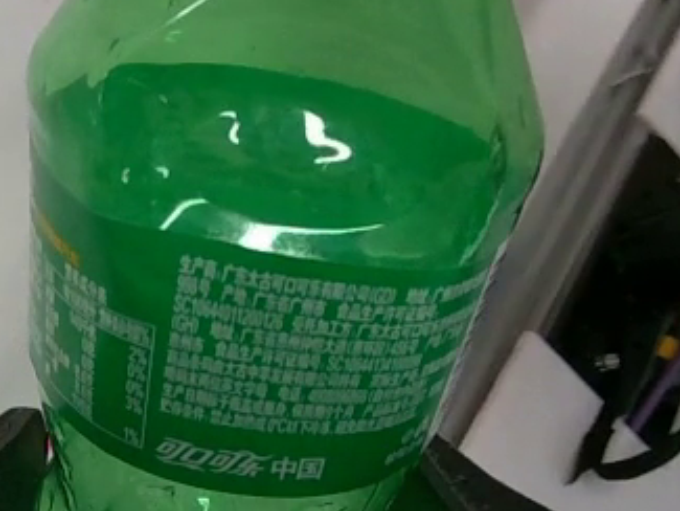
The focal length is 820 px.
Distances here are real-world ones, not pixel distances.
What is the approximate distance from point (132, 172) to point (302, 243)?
0.79 inches

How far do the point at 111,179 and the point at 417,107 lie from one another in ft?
0.113

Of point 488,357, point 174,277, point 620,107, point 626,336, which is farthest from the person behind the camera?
point 620,107

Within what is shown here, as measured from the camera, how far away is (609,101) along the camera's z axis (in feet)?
1.966

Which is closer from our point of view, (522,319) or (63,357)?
(63,357)

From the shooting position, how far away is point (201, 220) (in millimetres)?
87

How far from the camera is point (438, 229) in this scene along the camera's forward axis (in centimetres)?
9.5

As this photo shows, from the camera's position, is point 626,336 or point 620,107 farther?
point 620,107

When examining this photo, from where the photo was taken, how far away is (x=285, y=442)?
0.099m

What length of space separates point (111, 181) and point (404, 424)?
0.049 meters

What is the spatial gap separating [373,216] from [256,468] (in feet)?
0.115

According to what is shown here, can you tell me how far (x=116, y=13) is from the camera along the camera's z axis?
0.309 ft

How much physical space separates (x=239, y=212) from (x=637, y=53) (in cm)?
60.3

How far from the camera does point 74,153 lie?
0.301 feet

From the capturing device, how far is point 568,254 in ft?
1.751

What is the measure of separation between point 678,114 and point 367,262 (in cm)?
59.3

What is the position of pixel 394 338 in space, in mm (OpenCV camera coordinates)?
(6, 10, 97)

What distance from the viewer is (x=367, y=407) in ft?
0.332

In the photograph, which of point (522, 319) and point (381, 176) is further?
point (522, 319)

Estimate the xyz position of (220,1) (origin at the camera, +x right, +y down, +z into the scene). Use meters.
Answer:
(-0.013, -0.028, 0.092)

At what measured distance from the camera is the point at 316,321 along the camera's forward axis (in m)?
0.092

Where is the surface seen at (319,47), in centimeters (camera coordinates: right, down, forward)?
(-0.2, -2.2, 9.0)

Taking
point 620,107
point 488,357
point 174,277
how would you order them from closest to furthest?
1. point 174,277
2. point 488,357
3. point 620,107
